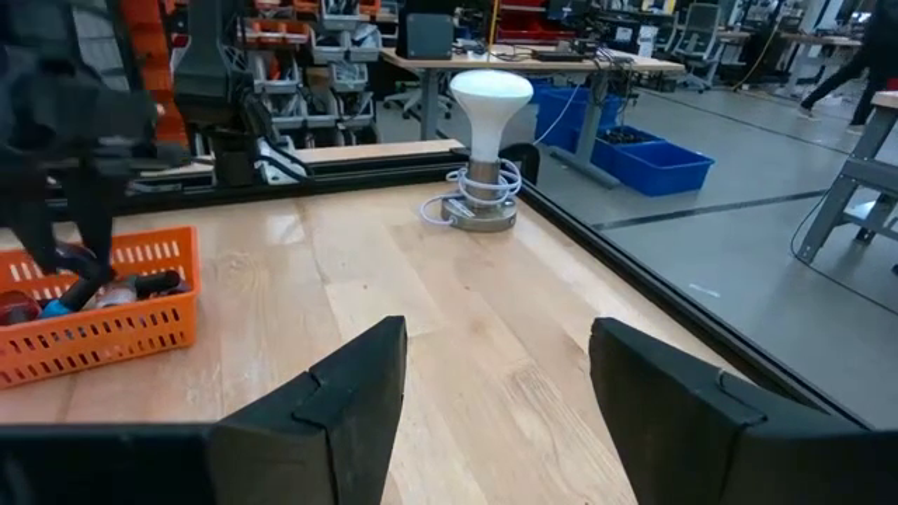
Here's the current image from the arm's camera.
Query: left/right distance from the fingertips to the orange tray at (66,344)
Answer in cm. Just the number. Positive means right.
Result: -27
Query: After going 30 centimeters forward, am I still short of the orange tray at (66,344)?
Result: No
